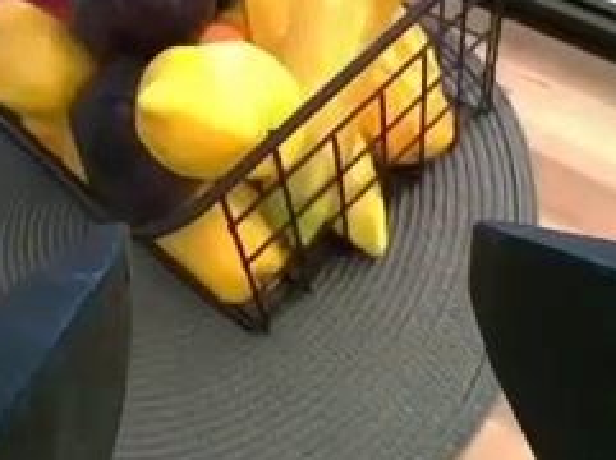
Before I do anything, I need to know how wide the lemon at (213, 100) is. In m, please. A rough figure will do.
Just about 0.05 meters.

